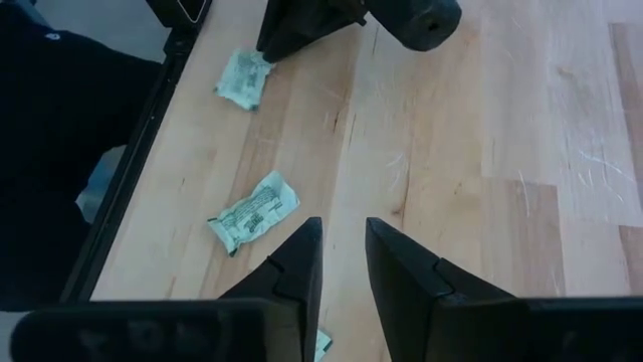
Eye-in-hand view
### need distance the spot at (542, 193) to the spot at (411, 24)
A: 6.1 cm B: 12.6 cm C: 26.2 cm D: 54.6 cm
B

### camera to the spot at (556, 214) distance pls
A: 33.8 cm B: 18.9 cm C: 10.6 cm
B

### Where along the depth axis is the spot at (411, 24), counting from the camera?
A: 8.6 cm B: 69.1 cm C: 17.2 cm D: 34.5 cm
C

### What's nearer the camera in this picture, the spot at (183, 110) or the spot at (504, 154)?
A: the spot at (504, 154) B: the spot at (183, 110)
A

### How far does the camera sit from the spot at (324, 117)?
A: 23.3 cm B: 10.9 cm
A

